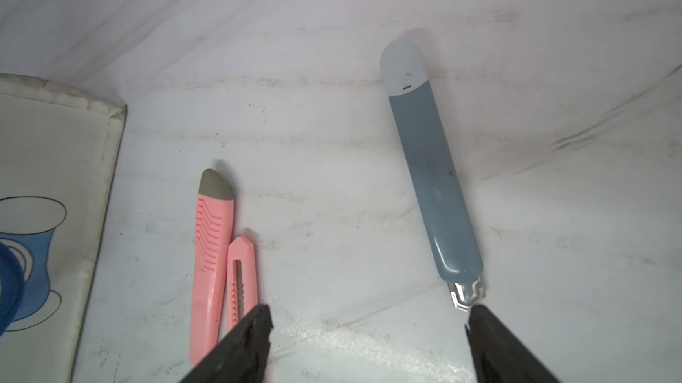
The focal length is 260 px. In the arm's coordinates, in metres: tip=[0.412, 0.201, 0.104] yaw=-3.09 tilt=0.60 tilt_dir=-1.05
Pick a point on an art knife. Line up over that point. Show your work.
Art knife: pixel (435, 175)
Where the gripper would land: (408, 260)
Gap right in the picture ≈ 0.020 m
Gap up in the picture ≈ 0.053 m
Picture right, in the arm's axes = (cos(yaw), sin(yaw)) = (cos(-3.09), sin(-3.09)) = (-0.999, -0.052)
Picture up, in the arm's axes = (-sin(yaw), cos(yaw)) = (0.052, -0.999)
Move = gap right · picture right + gap up · picture up = 0.020 · (-0.999, -0.052) + 0.053 · (0.052, -0.999) = (-0.017, -0.054) m
Target = tip + move = (0.412, 0.201) + (-0.017, -0.054) = (0.395, 0.147) m
Length of the move = √((-0.017)² + (-0.054)²) = 0.057 m
Lined up before the move (within 0.02 m)? 0.057 ≥ 0.02, so no
